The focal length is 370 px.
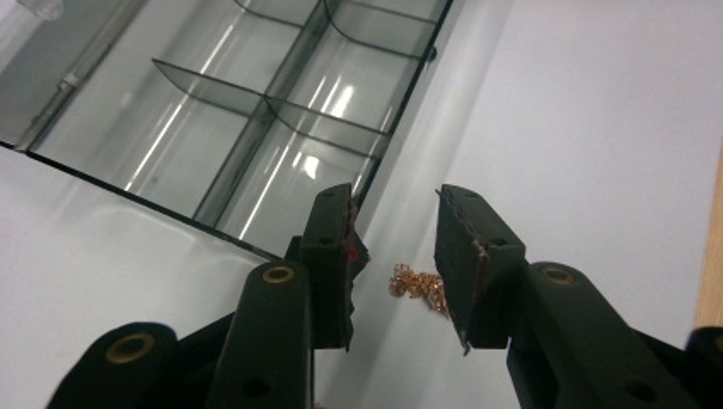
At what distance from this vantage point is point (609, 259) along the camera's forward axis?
147 mm

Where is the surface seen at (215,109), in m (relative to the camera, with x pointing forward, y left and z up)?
(0.183, 0.072, 0.047)

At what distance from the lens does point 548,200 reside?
0.157 meters

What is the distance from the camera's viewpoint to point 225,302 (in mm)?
154

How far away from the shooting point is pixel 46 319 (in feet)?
0.519

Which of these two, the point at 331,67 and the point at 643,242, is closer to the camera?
the point at 643,242

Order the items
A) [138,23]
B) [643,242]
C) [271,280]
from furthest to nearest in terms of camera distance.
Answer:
[138,23] → [643,242] → [271,280]

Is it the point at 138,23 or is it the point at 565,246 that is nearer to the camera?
the point at 565,246

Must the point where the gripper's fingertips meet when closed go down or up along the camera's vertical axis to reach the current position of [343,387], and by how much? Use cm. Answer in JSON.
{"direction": "down", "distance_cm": 6.2}

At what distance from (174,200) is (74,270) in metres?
0.054

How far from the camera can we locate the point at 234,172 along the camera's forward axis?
0.531 ft

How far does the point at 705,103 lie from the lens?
0.544 feet

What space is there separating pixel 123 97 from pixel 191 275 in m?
0.105

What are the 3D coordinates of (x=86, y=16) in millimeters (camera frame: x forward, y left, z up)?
(215, 161, 111)

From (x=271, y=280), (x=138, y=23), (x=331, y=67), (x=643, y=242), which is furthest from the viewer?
(x=138, y=23)

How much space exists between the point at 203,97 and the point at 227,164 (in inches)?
1.82

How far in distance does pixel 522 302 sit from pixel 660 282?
4.48 inches

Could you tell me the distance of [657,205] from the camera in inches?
6.01

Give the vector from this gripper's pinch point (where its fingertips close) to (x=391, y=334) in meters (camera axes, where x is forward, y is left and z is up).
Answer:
(0.031, -0.002, -0.043)

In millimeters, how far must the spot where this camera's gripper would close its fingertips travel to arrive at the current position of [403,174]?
58

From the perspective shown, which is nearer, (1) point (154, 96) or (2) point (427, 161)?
(2) point (427, 161)

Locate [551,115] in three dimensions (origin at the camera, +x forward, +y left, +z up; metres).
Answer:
(0.170, -0.088, 0.042)

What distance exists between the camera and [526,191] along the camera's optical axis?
0.159m

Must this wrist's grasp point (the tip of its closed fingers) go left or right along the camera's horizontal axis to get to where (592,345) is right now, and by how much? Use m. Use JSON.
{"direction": "right", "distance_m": 0.024}

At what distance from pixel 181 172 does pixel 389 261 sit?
106 mm

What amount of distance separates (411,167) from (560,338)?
117mm

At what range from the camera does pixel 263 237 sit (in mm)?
160
